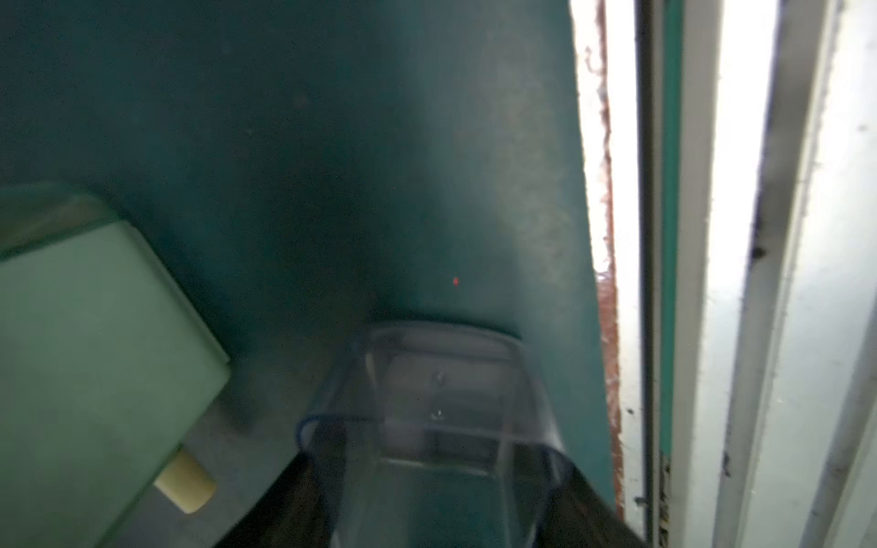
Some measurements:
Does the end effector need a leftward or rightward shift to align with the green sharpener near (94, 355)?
left
